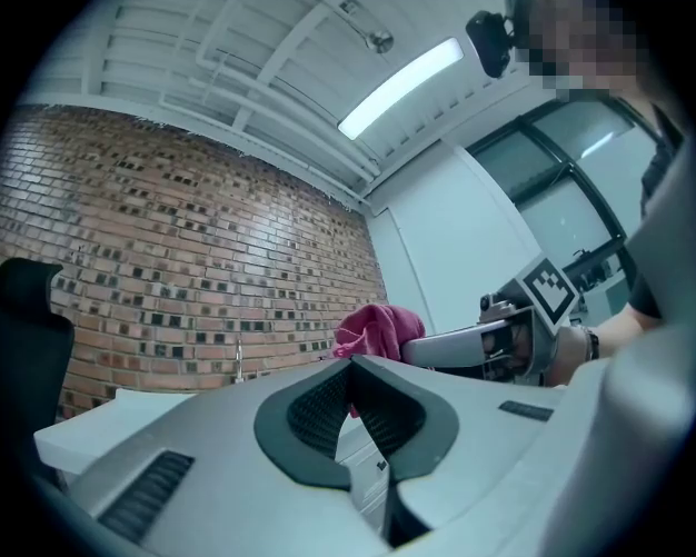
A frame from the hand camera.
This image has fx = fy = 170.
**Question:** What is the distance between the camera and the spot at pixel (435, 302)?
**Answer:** Approx. 1.42 m.

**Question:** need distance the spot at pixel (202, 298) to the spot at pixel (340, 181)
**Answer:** Approx. 2.27 m.

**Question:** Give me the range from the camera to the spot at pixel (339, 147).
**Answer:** Approx. 1.57 m.

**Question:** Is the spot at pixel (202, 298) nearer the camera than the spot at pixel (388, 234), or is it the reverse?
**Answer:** The spot at pixel (202, 298).

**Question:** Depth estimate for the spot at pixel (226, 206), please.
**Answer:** Approx. 0.85 m.

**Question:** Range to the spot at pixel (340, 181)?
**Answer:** Approx. 2.22 m.

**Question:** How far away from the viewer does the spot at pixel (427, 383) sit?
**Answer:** Approx. 0.07 m.

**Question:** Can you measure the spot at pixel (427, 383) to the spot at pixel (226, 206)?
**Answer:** Approx. 1.21 m.

